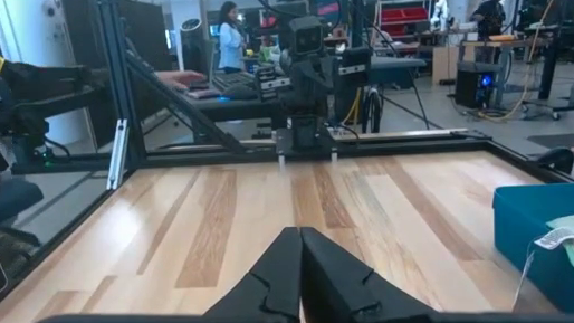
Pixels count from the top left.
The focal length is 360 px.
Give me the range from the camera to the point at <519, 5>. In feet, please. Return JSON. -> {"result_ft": 13.5}
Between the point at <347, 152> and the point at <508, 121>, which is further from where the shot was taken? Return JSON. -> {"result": "point at <508, 121>"}
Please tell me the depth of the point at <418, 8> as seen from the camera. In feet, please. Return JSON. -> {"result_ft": 14.2}
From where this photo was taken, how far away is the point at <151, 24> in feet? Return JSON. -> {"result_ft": 7.1}
